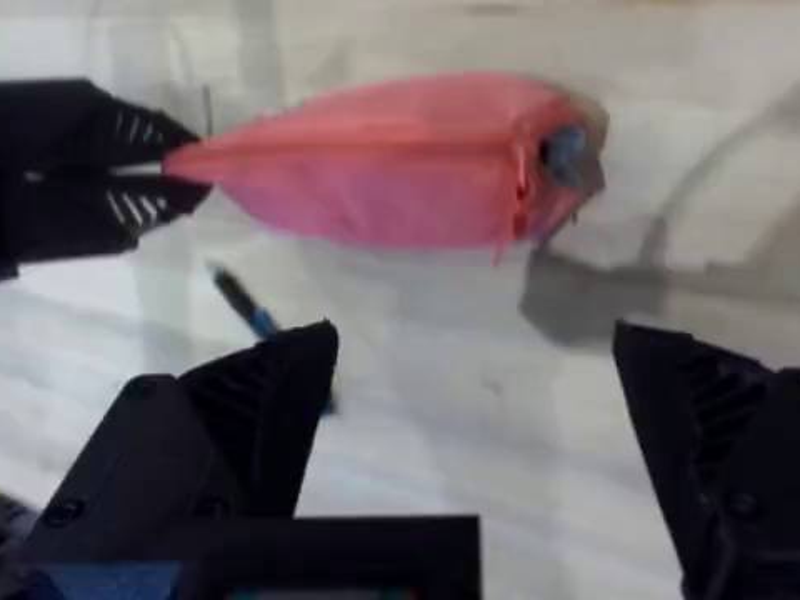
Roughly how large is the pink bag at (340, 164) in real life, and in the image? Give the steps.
Physical span ≈ 20.7 cm
Opposite edges: (165, 168), (564, 159)
Span in the image = √((564 - 165)² + (168 - 159)²) = 399 px
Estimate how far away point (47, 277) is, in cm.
53.8
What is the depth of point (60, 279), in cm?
53.1
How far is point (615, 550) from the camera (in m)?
0.356
